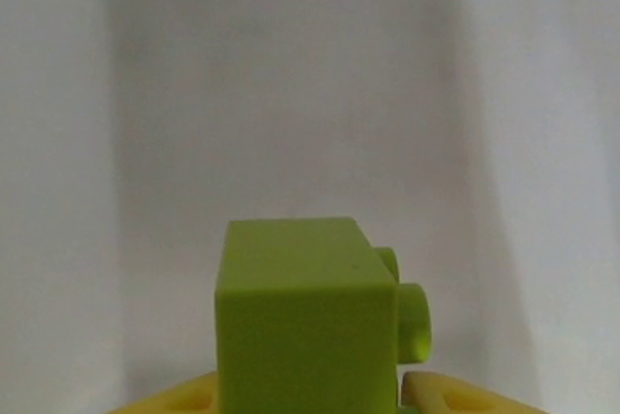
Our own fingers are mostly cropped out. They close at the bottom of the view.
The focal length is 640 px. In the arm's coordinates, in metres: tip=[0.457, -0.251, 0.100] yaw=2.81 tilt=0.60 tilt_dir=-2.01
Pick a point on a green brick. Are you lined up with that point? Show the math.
Green brick: pixel (301, 347)
Spot straight below the gripper: (324, 405)
Error right in the image ≈ -0.004 m
Error up in the image ≈ 0.012 m
Image right, in the arm's axes = (cos(yaw), sin(yaw)) = (cos(2.81), sin(2.81)) = (-0.946, 0.326)
Image up, in the arm's axes = (-sin(yaw), cos(yaw)) = (-0.326, -0.946)
Move = error right × image right + error up × image up = -0.004 × (-0.946, 0.326) + 0.012 × (-0.326, -0.946) = (0.000, -0.013) m
Goal = tip + move = (0.457, -0.251) + (0.000, -0.013) = (0.457, -0.264) m
Distance to move = √(0.000² + (-0.013)²) = 0.013 m
Lined up (within 0.02 m)? 0.013 < 0.02, so yes
